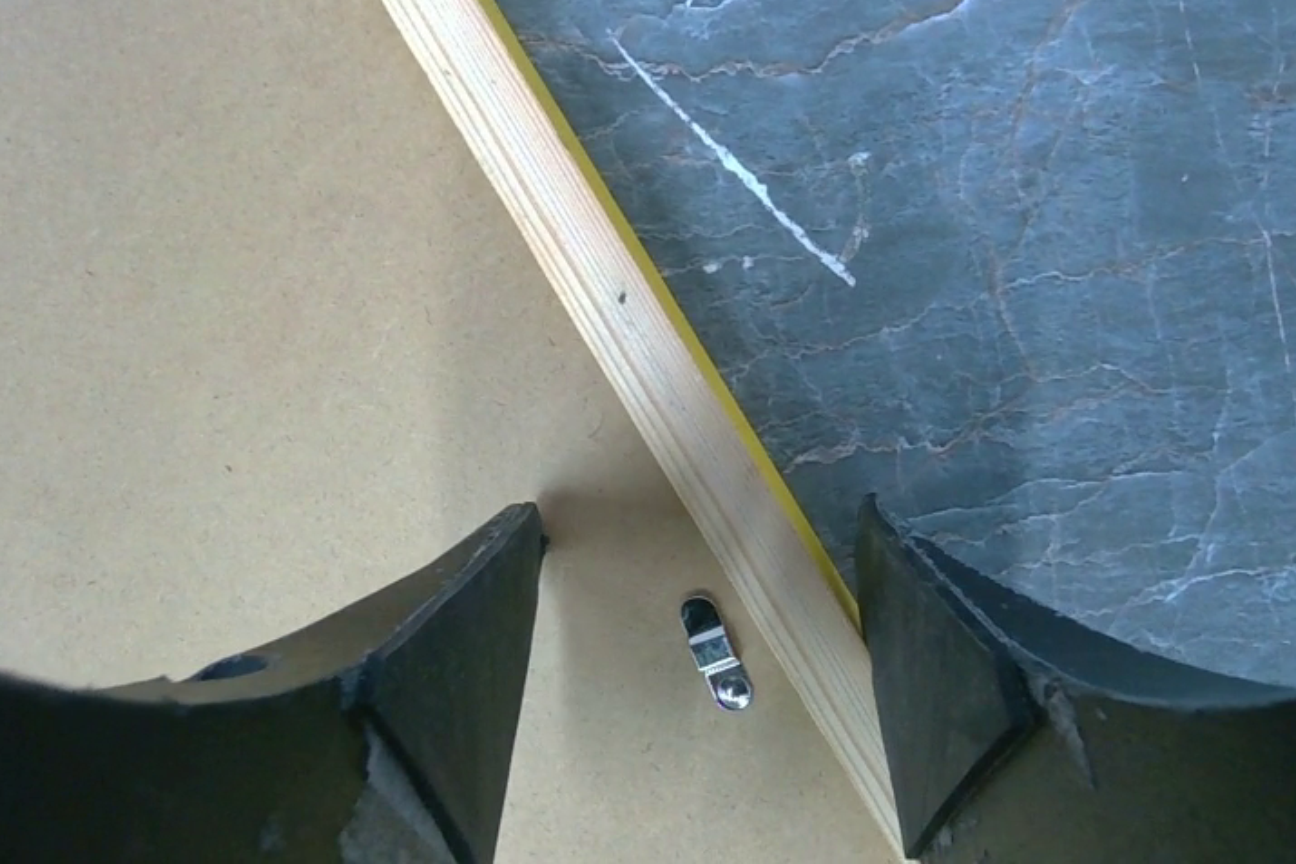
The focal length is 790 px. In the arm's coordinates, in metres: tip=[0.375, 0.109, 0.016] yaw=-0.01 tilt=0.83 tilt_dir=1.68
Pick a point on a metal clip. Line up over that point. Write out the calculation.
Metal clip: pixel (715, 651)
Spot straight below the gripper: (698, 520)
Error right in the image ≈ 0.003 m
Error up in the image ≈ -0.026 m
Image right, in the arm's axes = (cos(yaw), sin(yaw)) = (cos(-0.01), sin(-0.01)) = (1.000, -0.010)
Image up, in the arm's axes = (-sin(yaw), cos(yaw)) = (0.010, 1.000)
Move = error right * image right + error up * image up = 0.003 * (1.000, -0.010) + (-0.026) * (0.010, 1.000) = (0.003, -0.026) m
Goal = tip + move = (0.375, 0.109) + (0.003, -0.026) = (0.378, 0.083) m
Distance to move = sqrt(0.003^2 + (-0.026)^2) = 0.026 m
Already lined up (within 0.02 m)? 0.026 >= 0.02, so no
